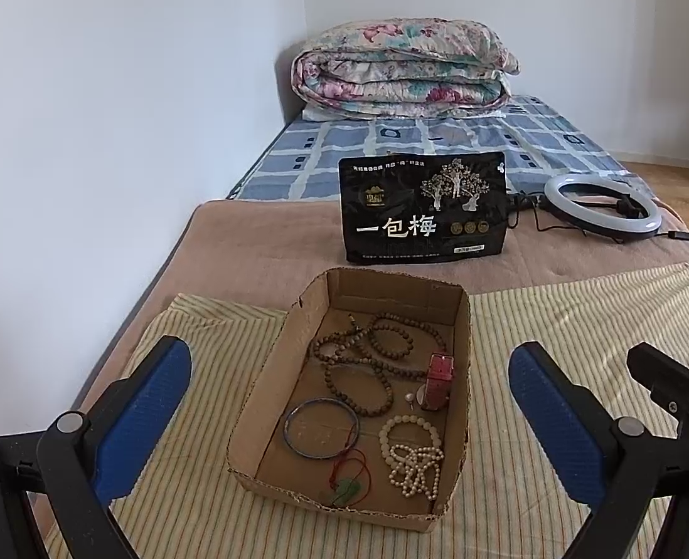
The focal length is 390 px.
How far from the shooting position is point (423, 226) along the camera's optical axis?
52.9 cm

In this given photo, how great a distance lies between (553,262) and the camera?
52.4cm

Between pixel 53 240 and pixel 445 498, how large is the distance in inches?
18.07

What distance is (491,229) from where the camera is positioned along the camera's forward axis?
0.52 m

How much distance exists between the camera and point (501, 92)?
108.9cm

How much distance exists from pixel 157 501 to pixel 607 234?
715 millimetres

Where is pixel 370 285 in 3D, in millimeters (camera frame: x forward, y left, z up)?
(445, -30, -7)

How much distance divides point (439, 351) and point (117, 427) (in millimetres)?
374

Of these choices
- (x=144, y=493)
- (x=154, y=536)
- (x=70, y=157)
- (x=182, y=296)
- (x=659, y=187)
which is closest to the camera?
(x=154, y=536)

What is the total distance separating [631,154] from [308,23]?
177.4cm

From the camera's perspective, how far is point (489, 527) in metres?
0.26

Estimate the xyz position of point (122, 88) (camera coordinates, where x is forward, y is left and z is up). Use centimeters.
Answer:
(42.8, 31.4, 25.7)

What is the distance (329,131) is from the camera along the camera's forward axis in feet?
3.62

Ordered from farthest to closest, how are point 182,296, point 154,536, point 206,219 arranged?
point 206,219 → point 182,296 → point 154,536

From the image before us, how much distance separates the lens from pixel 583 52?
4.258 feet

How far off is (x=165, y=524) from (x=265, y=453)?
0.395ft

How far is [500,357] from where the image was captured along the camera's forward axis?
1.306 feet

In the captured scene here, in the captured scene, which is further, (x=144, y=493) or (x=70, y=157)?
(x=70, y=157)

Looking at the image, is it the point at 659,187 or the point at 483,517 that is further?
the point at 659,187

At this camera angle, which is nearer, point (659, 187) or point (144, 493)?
point (144, 493)

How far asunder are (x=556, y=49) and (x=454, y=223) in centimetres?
147.1

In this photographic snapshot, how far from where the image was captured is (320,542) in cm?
26.5

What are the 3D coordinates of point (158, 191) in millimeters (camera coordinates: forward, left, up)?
(559, 300, 135)
